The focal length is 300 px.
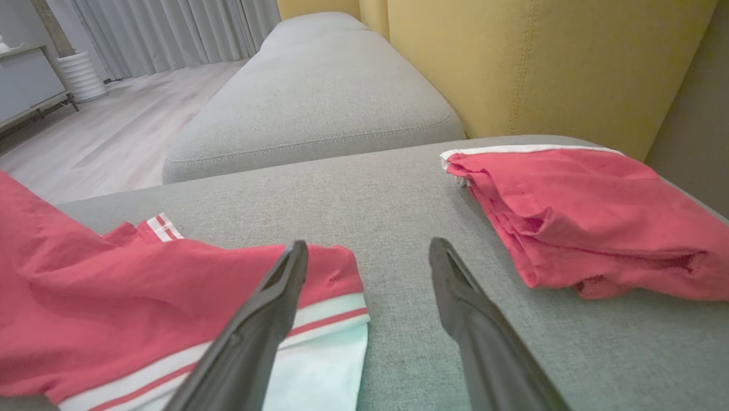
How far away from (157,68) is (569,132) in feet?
13.176

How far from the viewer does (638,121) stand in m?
0.491

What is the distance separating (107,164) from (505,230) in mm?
1790

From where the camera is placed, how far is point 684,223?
0.166m

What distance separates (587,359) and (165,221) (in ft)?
1.001

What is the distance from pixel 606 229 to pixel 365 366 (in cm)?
14.8

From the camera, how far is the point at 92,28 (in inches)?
117.43

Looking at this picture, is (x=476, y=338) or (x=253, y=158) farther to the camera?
(x=253, y=158)

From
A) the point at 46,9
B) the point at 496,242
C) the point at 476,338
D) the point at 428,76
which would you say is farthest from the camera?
the point at 46,9

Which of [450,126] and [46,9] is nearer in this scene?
[450,126]

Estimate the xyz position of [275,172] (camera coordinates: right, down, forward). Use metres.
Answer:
(-0.106, -0.039, 0.361)

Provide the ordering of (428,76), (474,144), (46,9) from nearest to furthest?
1. (474,144)
2. (428,76)
3. (46,9)

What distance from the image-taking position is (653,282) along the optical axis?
15.5 cm

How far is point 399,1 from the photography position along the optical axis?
1099mm

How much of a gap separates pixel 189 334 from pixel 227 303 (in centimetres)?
2.5

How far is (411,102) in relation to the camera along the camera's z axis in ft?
1.862

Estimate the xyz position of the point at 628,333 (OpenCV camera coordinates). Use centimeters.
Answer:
(14.3, 6.9, 15.5)

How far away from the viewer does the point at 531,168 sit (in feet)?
0.695

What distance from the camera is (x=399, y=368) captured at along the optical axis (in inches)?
5.92

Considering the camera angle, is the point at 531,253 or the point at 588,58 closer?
the point at 531,253

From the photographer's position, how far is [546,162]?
0.233 meters

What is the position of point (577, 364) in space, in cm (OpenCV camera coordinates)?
(10.8, 8.0, 14.5)

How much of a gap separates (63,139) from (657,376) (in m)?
2.681
